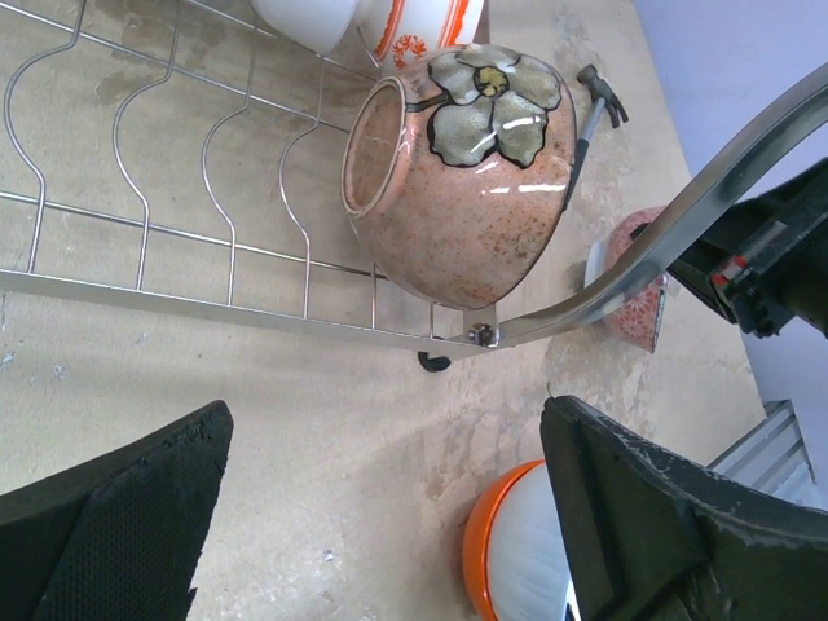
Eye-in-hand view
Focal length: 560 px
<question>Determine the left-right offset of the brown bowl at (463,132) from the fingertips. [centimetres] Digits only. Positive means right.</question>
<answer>2.3</answer>
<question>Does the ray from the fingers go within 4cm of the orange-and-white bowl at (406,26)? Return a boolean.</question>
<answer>True</answer>
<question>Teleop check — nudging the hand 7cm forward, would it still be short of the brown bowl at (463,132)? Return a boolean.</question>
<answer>True</answer>
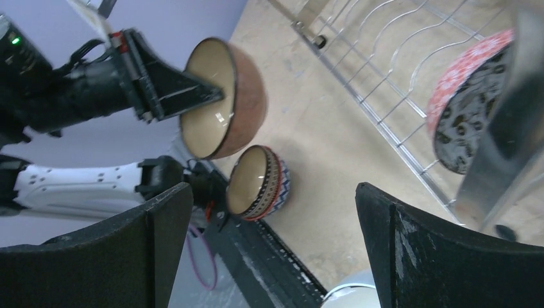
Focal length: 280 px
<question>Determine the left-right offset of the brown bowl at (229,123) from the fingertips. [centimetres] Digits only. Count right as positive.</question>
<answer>-4.4</answer>
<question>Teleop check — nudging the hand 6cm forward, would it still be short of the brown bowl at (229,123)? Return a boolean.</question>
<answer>True</answer>
